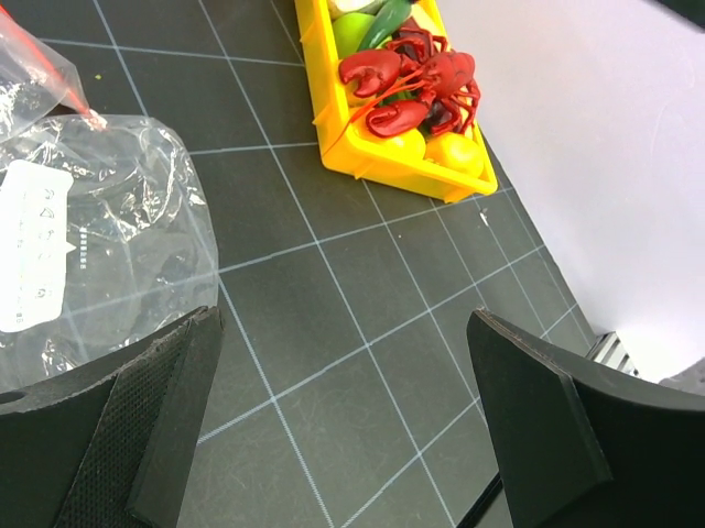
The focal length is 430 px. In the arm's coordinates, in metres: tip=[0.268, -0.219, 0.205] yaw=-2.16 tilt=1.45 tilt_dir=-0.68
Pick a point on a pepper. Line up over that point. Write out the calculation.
Pepper: pixel (386, 28)
Where the gripper would land: (179, 418)
Error right in the picture ≈ 0.105 m
Error up in the picture ≈ 0.395 m
Picture right, in the arm's axes = (cos(yaw), sin(yaw)) = (cos(-2.16), sin(-2.16)) = (-0.556, -0.831)
Picture up, in the arm's axes = (-sin(yaw), cos(yaw)) = (0.831, -0.556)
Move = error right × picture right + error up × picture up = 0.105 × (-0.556, -0.831) + 0.395 × (0.831, -0.556) = (0.270, -0.307) m
New position = tip + move = (0.268, -0.219) + (0.270, -0.307) = (0.538, -0.526) m
Distance to move = √(0.270² + (-0.307)²) = 0.409 m
Lined up before moving (within 0.02 m)? 0.409 ≥ 0.02, so no
